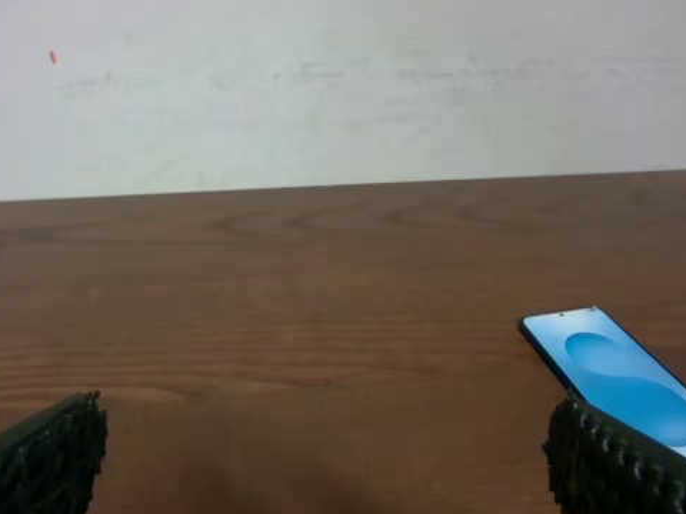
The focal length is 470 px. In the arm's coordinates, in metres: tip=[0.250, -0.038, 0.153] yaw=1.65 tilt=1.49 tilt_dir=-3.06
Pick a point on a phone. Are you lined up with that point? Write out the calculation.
Phone: at (649, 393)
Spot straight below the gripper: below the picture
Offset right in the picture ≈ 0.215 m
Offset up in the picture ≈ 0.153 m
Picture right, in the arm's axes = (cos(yaw), sin(yaw)) = (cos(1.65), sin(1.65)) = (-0.079, 0.997)
Picture up, in the arm's axes = (-sin(yaw), cos(yaw)) = (-0.997, -0.079)
Move = offset right · picture right + offset up · picture up = 0.215 · (-0.079, 0.997) + 0.153 · (-0.997, -0.079) = (-0.170, 0.202) m
New position = tip + move = (0.250, -0.038) + (-0.170, 0.202) = (0.080, 0.164) m
Distance to move = √((-0.170)² + 0.202²) = 0.264 m
Lined up (within 0.02 m)? 0.264 ≥ 0.02, so no
